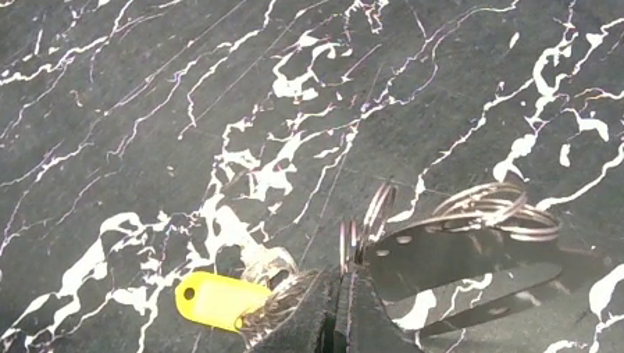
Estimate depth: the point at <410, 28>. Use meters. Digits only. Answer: 0.319
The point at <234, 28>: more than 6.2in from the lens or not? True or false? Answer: true
